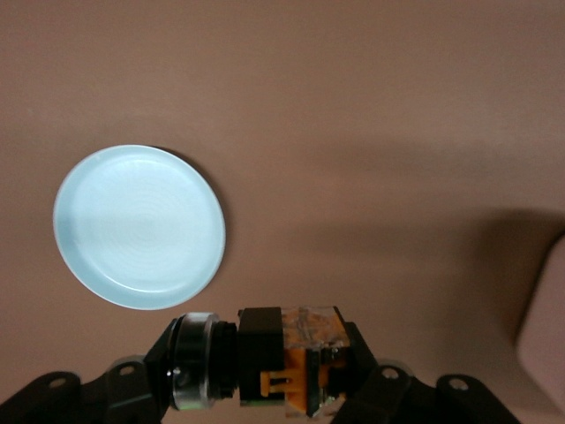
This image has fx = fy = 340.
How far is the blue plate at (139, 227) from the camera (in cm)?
37.0
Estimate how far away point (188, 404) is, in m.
0.119
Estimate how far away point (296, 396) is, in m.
0.118
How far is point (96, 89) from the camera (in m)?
0.356
